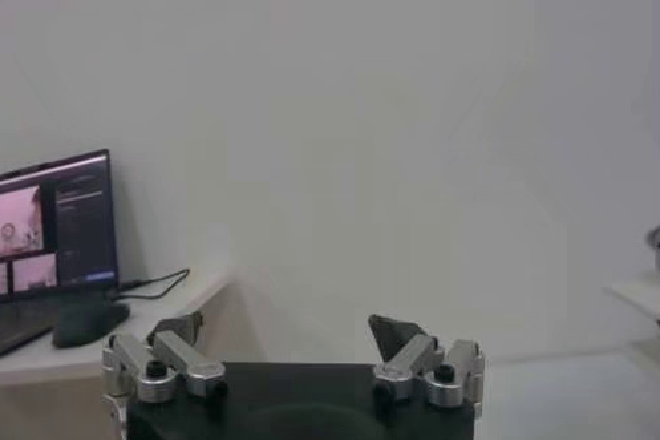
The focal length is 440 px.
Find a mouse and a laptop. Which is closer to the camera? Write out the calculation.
Mouse: at (88, 322), depth ~ 48.8 cm
Laptop: at (35, 213), depth ~ 78.0 cm
Comparison: 48.8 < 78.0
Closer to the camera: mouse
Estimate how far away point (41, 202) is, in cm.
77.9
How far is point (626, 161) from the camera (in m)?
0.608
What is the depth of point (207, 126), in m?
0.735
